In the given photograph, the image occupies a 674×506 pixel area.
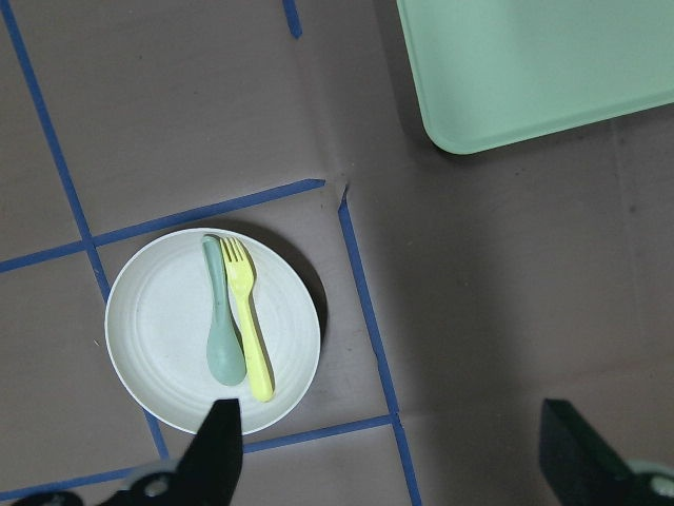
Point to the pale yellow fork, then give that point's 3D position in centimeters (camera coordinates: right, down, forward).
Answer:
(248, 329), at (-8.7, 7.2, 45.4)

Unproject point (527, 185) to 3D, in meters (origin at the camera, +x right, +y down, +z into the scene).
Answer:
(0.161, -0.058, 0.424)

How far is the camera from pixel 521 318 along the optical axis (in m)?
0.45

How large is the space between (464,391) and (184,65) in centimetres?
39.0

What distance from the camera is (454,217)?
1.420 feet

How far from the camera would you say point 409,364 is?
462 mm

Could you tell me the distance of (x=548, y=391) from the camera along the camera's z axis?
1.508ft

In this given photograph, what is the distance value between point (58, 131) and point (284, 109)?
0.677ft

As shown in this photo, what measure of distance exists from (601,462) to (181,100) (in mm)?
414

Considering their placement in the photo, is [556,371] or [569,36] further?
[556,371]

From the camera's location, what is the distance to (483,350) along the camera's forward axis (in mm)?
455

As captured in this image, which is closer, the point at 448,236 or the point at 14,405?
the point at 448,236

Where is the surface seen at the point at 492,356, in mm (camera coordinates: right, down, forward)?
(141, 98, 456)

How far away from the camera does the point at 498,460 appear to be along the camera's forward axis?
0.48 meters

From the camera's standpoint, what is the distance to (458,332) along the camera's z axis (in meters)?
0.45

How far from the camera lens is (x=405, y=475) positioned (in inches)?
19.09

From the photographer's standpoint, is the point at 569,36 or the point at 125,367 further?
the point at 125,367

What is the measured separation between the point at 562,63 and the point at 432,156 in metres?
0.13
